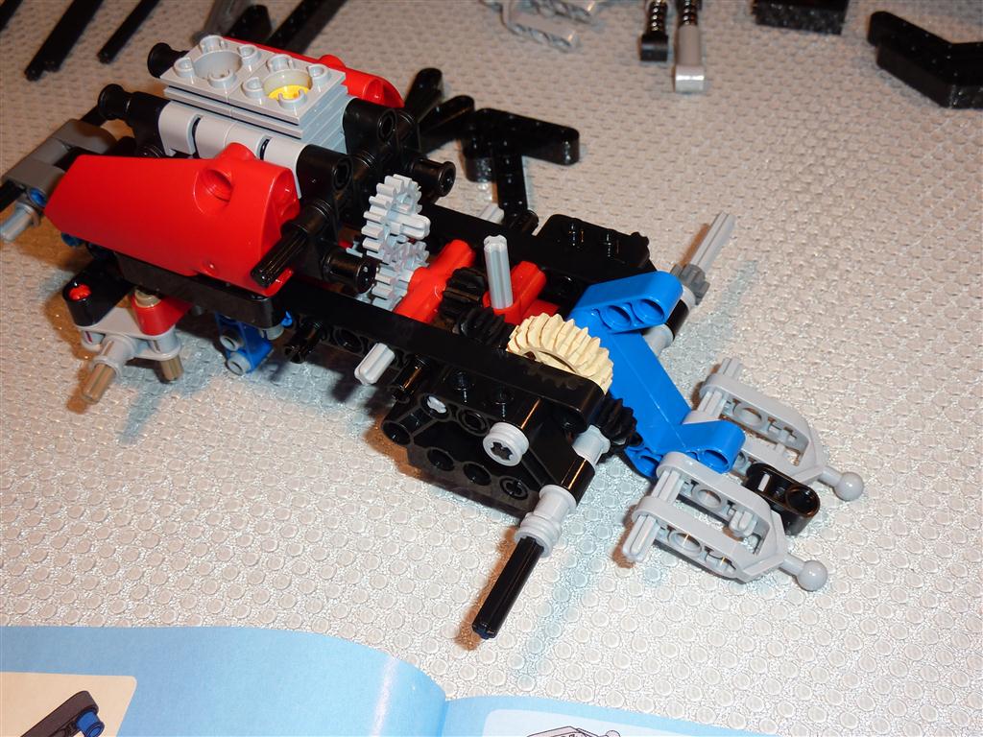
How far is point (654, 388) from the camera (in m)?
0.224
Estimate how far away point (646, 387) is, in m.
0.224
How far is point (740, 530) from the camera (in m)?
0.222
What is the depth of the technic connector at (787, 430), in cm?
24.6
